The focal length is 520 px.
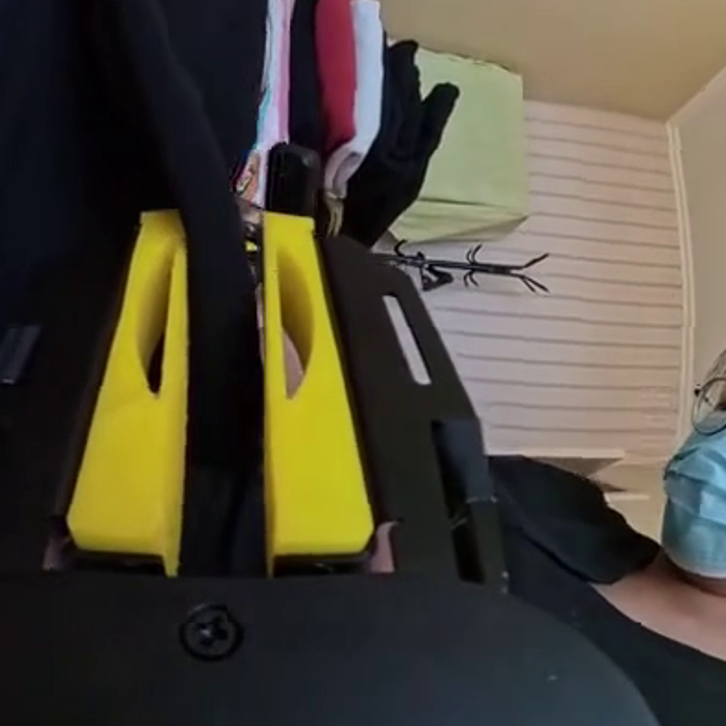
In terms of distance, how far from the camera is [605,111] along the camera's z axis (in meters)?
3.279

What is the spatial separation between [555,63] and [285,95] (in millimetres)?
2796

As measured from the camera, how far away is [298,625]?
5.7cm

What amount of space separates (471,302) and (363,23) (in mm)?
2415

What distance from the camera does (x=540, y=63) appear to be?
111.12 inches

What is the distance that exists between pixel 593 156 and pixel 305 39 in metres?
3.048

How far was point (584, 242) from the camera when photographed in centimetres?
321.0

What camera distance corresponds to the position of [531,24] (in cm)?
246.4

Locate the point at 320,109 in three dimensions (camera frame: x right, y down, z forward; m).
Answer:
(-0.065, -0.457, 0.873)

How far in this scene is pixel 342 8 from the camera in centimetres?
84.9

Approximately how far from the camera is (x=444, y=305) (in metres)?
3.163

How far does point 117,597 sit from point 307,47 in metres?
0.990

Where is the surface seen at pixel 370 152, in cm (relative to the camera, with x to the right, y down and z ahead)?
(2.4, -39.6, 94.5)

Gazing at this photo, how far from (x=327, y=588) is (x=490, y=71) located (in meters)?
3.433

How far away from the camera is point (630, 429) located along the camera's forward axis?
10.134 feet

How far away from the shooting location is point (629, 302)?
3.152 metres

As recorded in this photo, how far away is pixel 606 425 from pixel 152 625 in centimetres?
342.4

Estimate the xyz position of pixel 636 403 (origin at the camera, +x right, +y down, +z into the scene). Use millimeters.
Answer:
(1687, 317, 3098)
